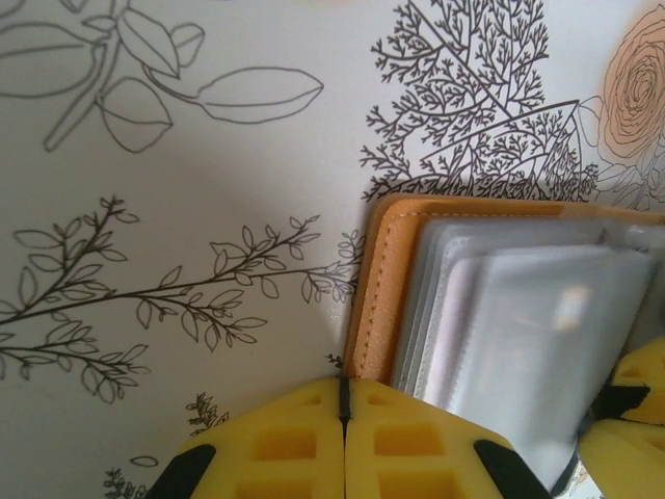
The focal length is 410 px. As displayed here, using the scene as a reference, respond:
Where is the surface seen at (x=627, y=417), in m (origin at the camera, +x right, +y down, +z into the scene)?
(0.088, 0.051, 0.121)

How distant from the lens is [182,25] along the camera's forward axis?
0.182 ft

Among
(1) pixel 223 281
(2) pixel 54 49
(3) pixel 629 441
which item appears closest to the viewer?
(2) pixel 54 49

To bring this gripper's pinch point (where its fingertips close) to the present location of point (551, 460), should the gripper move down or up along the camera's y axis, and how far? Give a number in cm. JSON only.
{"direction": "down", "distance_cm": 3.5}

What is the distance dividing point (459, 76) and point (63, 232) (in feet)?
0.246

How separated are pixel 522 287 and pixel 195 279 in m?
0.073

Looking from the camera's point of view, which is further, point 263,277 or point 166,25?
point 263,277

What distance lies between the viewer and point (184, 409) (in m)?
0.076

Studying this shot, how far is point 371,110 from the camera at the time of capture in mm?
74

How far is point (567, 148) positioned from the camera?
105mm

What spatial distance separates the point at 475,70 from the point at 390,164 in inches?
1.05

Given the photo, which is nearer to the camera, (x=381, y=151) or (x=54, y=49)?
(x=54, y=49)

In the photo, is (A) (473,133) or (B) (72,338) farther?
(A) (473,133)

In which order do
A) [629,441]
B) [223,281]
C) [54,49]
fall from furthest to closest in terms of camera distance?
[629,441] → [223,281] → [54,49]

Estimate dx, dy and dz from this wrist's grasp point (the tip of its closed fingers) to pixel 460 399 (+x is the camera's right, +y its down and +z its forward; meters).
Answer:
(0.029, 0.002, 0.005)

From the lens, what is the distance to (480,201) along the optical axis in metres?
0.090

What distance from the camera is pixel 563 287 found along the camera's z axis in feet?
0.346

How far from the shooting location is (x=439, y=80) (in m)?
0.079

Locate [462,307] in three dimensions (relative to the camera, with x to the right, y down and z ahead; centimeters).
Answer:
(2.8, 1.2, 8.8)

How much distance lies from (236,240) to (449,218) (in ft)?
0.144

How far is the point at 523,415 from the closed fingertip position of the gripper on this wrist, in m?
0.058

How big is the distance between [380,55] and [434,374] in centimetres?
6.7

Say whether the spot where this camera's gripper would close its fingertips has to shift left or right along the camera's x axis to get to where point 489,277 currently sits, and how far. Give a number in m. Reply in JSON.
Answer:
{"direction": "right", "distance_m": 0.032}

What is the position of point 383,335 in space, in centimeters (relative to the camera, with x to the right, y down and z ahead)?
(1.1, 1.9, 8.9)

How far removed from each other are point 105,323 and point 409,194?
0.195 feet

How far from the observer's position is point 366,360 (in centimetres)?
8.9

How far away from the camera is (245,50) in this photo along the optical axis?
0.060 meters
